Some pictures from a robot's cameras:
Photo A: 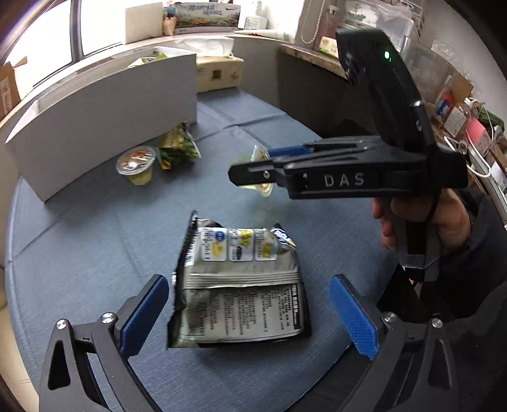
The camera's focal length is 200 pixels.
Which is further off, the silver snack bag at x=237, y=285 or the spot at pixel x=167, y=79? The spot at pixel x=167, y=79 is more distant.
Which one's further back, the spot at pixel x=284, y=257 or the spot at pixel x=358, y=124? My answer is the spot at pixel x=358, y=124.
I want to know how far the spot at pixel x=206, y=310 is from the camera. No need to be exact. It's roughly 0.12 metres from the lens.
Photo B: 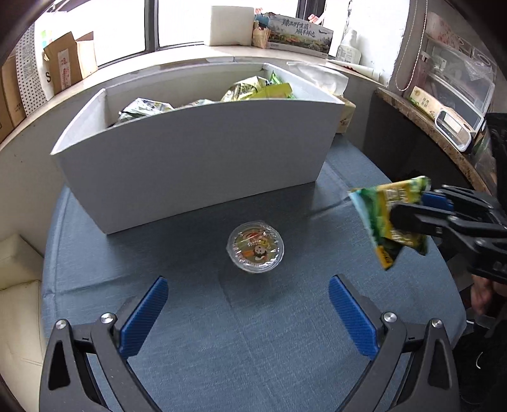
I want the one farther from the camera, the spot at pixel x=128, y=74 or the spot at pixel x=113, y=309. Looks like the spot at pixel x=128, y=74.
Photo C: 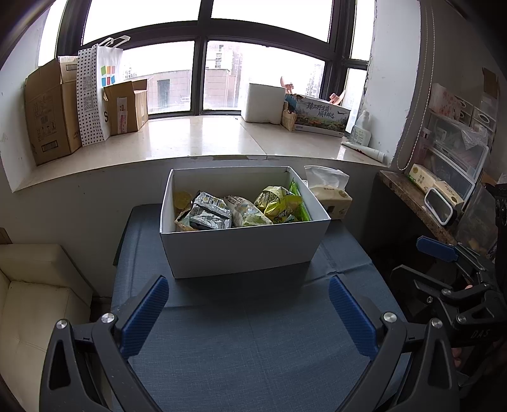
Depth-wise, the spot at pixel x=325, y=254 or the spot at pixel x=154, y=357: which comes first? Closer: the spot at pixel x=154, y=357
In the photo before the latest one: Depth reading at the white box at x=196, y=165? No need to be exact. Somewhere near 0.17 metres.
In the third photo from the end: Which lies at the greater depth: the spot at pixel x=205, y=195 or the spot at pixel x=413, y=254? The spot at pixel x=205, y=195, it's more distant.
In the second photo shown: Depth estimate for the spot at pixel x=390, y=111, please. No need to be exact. Somewhere near 0.52 metres.
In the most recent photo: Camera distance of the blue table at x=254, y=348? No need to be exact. Roughly 0.26 metres.
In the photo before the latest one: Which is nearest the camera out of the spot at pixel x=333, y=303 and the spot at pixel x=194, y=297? The closer one is the spot at pixel x=333, y=303.
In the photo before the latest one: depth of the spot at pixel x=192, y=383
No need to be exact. Looks like 0.11 metres.
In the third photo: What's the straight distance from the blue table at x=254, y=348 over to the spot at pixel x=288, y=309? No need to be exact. It comes to 0.10 metres.
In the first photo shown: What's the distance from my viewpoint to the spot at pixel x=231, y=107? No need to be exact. 0.32 metres, roughly.
